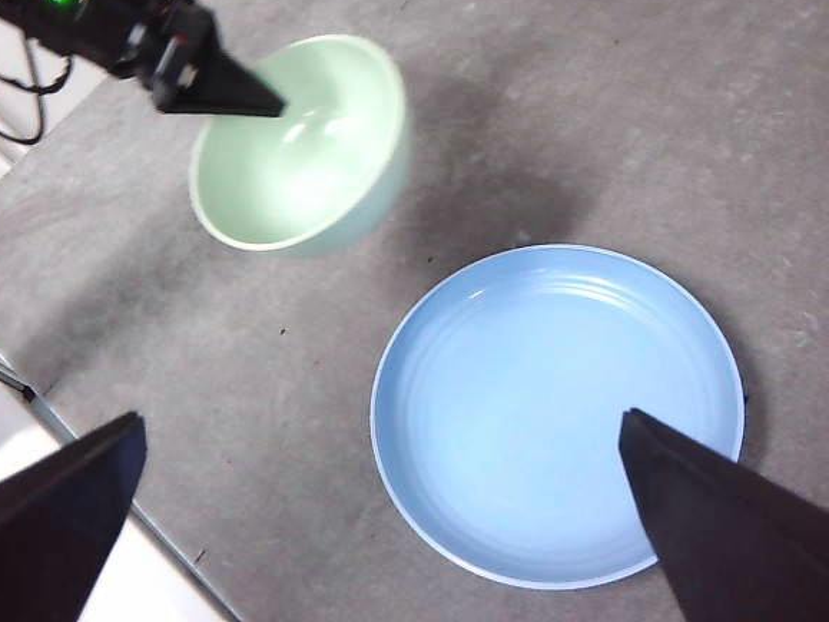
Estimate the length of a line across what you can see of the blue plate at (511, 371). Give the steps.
Actual size ≈ 19.7 cm
Edge pixels: (440, 552), (660, 274)
Apparent size = √((660 - 440)² + (552 - 274)²) = 355 px
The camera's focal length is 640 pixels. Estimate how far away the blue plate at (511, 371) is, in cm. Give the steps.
Depth = focal length × actual size / apparent size = 640 × 19.7 / 355 = 35.5 cm
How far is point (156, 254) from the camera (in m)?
0.573
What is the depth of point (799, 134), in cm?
41.6
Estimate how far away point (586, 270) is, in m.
0.398
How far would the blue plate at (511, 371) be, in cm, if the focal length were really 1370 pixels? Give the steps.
Depth = focal length × actual size / apparent size = 1370 × 19.7 / 355 = 76.0 cm
